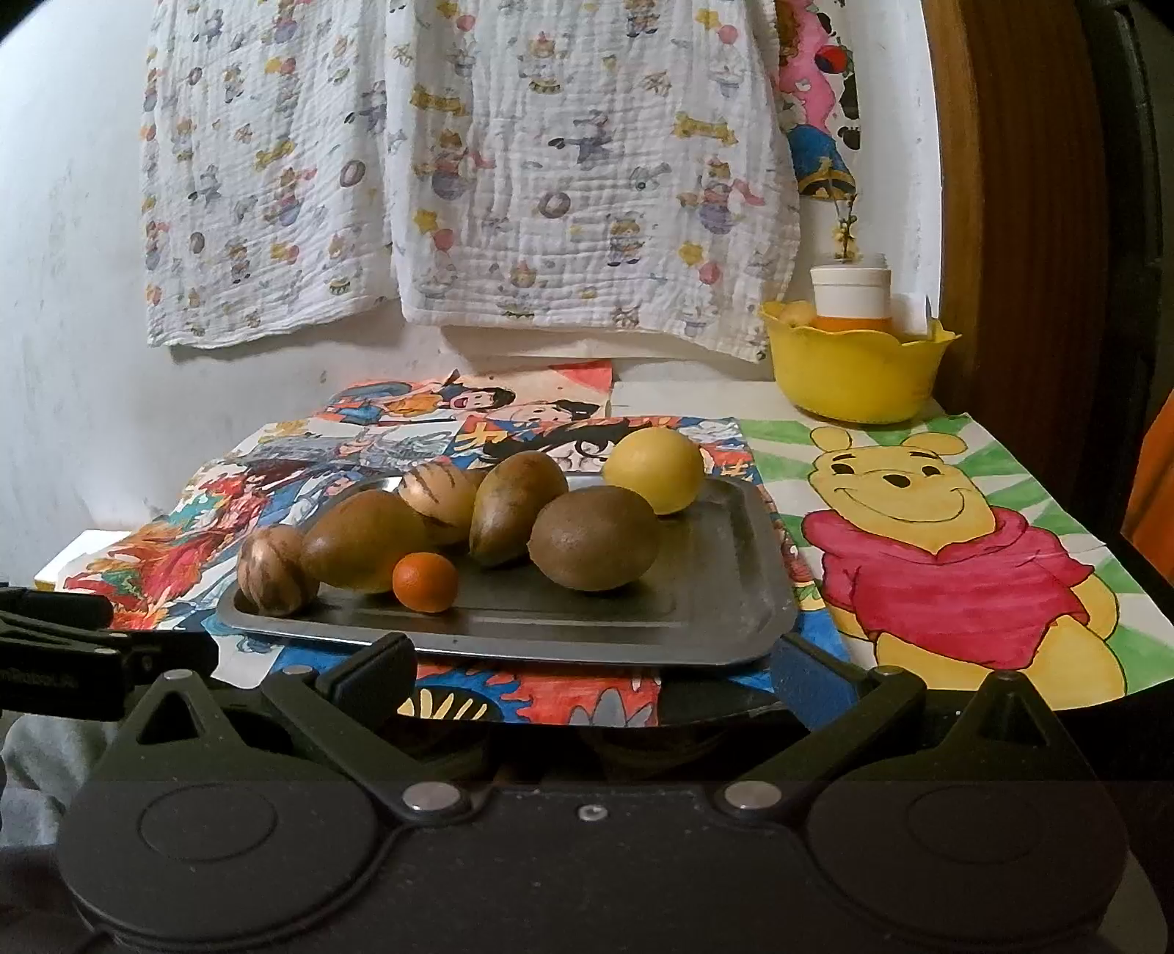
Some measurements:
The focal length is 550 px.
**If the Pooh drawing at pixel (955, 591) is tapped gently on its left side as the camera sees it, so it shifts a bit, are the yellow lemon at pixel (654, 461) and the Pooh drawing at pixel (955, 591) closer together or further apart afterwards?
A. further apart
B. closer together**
A. further apart

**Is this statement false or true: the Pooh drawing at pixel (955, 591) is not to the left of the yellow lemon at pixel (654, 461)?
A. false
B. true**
B. true

